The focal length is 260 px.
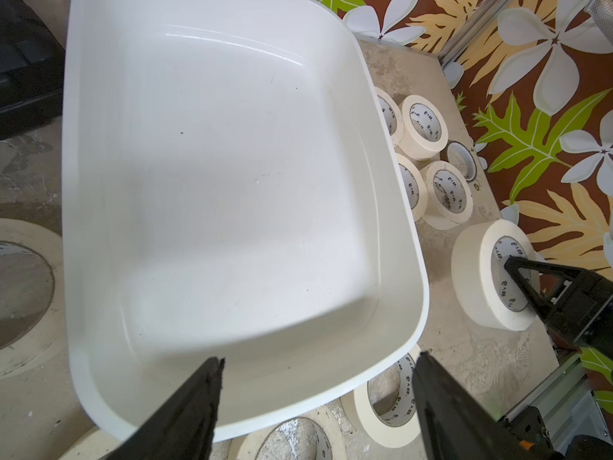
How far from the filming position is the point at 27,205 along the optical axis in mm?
261

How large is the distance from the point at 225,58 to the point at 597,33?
0.662 metres

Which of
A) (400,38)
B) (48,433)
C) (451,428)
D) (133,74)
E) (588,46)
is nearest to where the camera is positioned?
(451,428)

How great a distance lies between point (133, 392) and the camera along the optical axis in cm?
20.5

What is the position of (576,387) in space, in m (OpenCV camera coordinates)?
(0.531, 0.290, 0.476)

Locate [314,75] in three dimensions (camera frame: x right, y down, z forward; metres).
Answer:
(0.015, -0.246, 0.434)

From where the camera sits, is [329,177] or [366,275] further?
[329,177]

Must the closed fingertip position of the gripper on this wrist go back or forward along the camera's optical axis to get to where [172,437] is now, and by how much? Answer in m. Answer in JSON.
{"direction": "back", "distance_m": 0.028}

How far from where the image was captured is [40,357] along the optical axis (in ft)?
0.695

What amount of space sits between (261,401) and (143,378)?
4.10 inches

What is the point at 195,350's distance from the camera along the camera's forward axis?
273mm

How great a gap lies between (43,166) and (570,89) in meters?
0.839

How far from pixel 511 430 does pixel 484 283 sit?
29.1 cm

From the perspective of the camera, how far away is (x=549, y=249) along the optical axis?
0.539 metres

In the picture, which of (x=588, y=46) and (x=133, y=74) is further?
(x=588, y=46)

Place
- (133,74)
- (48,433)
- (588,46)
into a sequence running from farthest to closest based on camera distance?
(588,46), (133,74), (48,433)

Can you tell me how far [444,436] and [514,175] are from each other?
2.314 feet

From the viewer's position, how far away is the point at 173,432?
6.8cm

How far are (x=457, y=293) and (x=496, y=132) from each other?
1.732 feet

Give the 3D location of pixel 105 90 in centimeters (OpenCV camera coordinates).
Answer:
(-20.2, -13.3, 27.3)

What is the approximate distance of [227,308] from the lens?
294mm

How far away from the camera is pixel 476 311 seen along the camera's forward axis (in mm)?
278

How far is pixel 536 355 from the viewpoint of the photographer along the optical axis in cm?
46.7

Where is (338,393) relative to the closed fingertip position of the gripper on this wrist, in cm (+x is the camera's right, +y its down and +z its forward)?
(2.1, 8.4, 12.9)

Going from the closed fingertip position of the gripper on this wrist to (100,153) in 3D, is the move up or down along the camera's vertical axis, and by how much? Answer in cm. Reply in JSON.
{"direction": "up", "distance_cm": 11.4}

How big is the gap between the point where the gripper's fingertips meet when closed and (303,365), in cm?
21.0

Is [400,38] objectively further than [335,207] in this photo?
Yes
